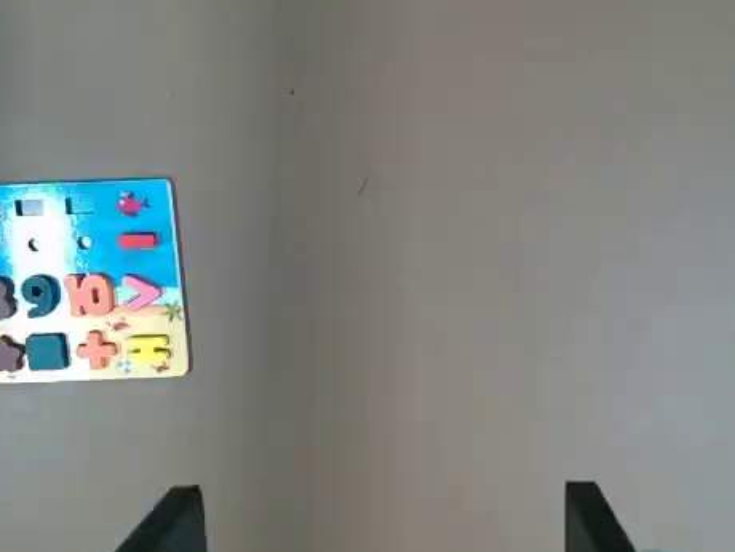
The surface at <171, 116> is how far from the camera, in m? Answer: approximately 0.547 m
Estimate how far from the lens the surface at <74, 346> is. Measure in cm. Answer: approximately 58.7 cm
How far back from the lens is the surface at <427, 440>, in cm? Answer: approximately 57.2 cm
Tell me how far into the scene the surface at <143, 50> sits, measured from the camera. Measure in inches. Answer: approximately 21.3 in
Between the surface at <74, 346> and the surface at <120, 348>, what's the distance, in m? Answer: approximately 0.042 m
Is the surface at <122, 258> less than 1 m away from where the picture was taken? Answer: yes
